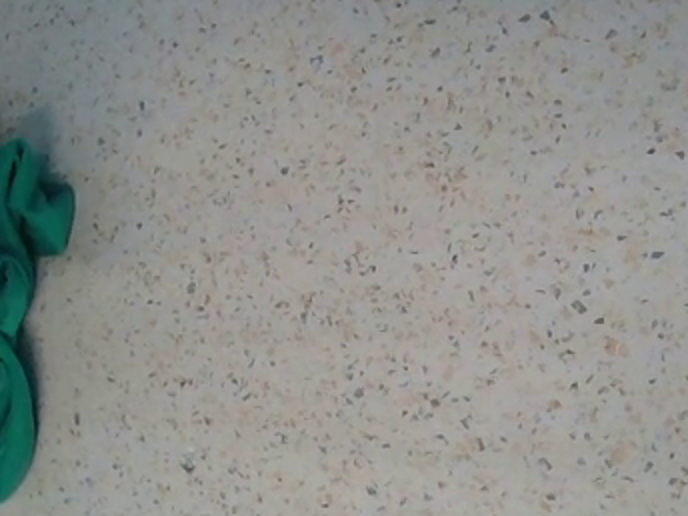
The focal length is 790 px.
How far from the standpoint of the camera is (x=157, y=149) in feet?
1.094

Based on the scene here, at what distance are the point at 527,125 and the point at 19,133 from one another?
0.243 metres

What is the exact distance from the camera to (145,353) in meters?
0.329

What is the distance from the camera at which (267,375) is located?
302 millimetres

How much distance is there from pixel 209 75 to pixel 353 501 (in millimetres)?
179

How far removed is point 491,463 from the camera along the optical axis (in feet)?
0.855

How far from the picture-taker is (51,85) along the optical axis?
0.365 meters

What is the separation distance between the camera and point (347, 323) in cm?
28.8

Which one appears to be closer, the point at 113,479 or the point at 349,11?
the point at 349,11

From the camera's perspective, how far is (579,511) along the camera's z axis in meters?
0.247

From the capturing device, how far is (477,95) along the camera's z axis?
272 millimetres

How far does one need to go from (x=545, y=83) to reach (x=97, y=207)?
7.82 inches

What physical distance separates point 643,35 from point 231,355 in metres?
0.186

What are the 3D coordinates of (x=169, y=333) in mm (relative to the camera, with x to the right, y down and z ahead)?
(-73, 31, 324)

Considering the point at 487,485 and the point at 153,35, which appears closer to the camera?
the point at 487,485

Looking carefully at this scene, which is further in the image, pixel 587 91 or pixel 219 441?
pixel 219 441

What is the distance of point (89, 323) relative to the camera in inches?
13.55

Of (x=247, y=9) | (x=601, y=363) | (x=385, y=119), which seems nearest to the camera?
(x=601, y=363)

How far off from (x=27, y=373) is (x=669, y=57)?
297 mm

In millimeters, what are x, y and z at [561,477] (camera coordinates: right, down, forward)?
(70, 71, 250)

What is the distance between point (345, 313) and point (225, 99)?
10.3 centimetres

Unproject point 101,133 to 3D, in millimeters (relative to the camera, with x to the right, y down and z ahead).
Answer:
(-109, -56, 348)

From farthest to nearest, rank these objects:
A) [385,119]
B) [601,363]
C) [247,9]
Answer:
[247,9] → [385,119] → [601,363]
